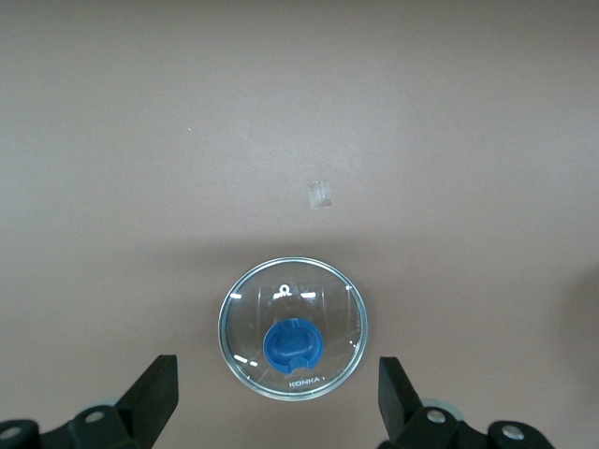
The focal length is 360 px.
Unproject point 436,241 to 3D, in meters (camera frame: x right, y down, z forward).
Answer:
(0.155, 0.015, 0.419)

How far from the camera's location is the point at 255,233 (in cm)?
41.0

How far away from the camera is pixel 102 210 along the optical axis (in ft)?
1.313

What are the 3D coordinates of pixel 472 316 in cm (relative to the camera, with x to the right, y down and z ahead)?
(20.2, 10.5, 42.9)

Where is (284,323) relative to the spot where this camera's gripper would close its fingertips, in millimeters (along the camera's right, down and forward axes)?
(-8, 35, 207)

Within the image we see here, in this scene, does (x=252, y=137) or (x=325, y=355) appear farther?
(x=325, y=355)

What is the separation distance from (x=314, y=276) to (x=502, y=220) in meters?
0.228

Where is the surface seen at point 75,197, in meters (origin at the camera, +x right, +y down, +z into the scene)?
(-0.251, -0.034, 0.398)

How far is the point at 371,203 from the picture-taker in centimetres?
41.1

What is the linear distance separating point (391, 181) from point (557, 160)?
19.5 cm

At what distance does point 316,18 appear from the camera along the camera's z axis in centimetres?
39.1

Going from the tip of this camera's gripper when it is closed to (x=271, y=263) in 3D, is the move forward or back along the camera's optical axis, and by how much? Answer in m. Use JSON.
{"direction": "forward", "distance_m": 0.248}

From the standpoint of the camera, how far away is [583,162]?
41.7cm

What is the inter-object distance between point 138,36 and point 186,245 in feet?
0.758

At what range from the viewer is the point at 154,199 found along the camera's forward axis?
1.317ft

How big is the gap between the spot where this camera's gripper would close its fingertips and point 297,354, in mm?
218

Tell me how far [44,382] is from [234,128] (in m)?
0.364

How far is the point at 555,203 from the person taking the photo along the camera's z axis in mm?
420

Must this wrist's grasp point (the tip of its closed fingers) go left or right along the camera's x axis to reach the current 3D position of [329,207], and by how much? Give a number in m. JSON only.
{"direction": "right", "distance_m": 0.041}

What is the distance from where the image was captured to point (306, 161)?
404 millimetres

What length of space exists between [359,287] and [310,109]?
0.208 metres

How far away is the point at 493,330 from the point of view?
0.432 m

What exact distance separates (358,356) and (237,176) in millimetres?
251

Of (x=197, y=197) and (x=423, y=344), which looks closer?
(x=197, y=197)
